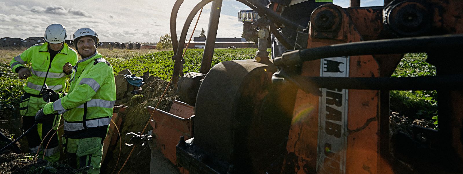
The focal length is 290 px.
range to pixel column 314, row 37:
1.35m
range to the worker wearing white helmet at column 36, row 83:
3.72m
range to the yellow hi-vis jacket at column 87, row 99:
2.76m
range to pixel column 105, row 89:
2.94m
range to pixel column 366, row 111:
1.29m
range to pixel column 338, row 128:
1.33m
